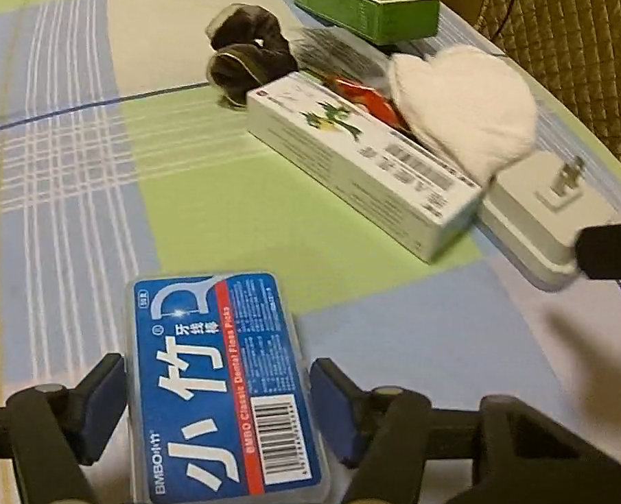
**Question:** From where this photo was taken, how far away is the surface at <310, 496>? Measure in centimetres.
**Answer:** It's about 12.1 centimetres away.

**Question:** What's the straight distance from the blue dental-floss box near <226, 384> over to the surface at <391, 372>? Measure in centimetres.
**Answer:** The distance is about 8.5 centimetres.

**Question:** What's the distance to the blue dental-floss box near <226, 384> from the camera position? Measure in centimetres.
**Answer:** Approximately 13.6 centimetres.

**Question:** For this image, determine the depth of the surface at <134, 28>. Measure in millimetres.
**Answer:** It's roughly 344 millimetres from the lens.

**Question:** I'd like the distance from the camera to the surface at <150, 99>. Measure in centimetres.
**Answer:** 29.1 centimetres or so.

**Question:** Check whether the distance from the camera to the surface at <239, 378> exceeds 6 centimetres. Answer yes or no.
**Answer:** Yes

